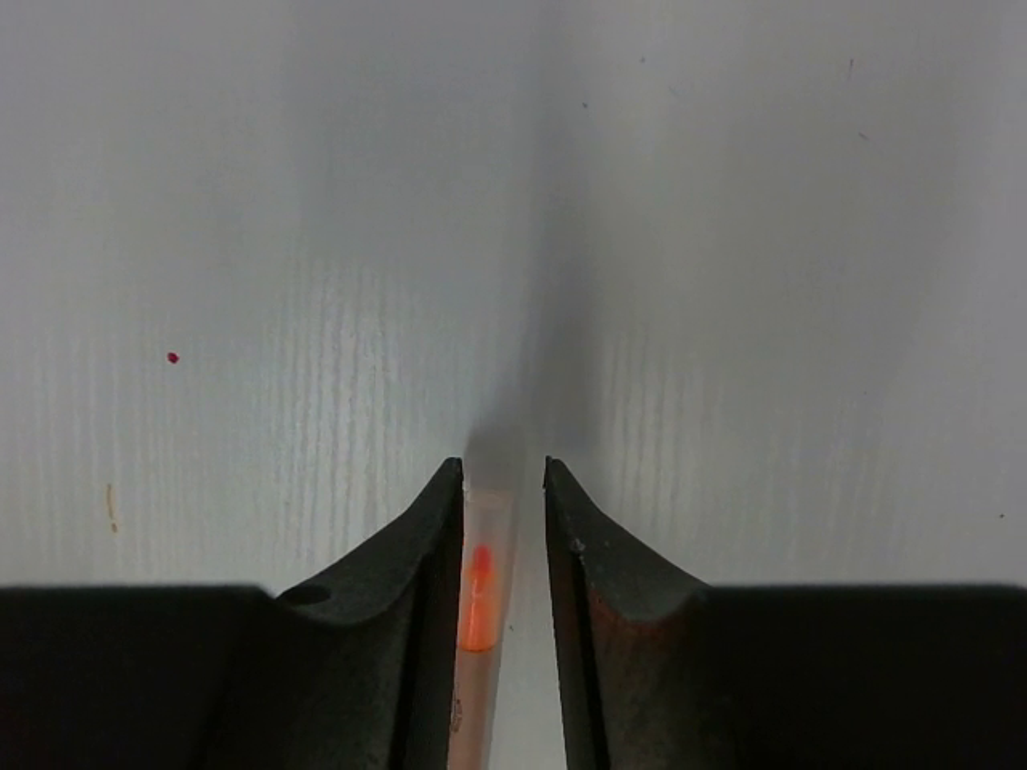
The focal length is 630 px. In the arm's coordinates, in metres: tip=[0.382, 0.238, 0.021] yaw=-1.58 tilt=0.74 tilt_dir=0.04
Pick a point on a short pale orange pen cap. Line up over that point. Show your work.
Short pale orange pen cap: pixel (478, 621)
Going straight down, the gripper lands at: (504, 463)
Gap right in the picture ≈ -0.007 m
Gap up in the picture ≈ -0.042 m
Picture right, in the arm's axes = (cos(yaw), sin(yaw)) = (cos(-1.58), sin(-1.58)) = (-0.009, -1.000)
Picture up, in the arm's axes = (-sin(yaw), cos(yaw)) = (1.000, -0.009)
Move = gap right * picture right + gap up * picture up = -0.007 * (-0.009, -1.000) + (-0.042) * (1.000, -0.009) = (-0.042, 0.007) m
Goal = tip + move = (0.382, 0.238) + (-0.042, 0.007) = (0.340, 0.245) m
Length of the move = sqrt((-0.042)^2 + 0.007^2) = 0.043 m
Lined up to begin with (within 0.02 m)? 0.043 >= 0.02, so no
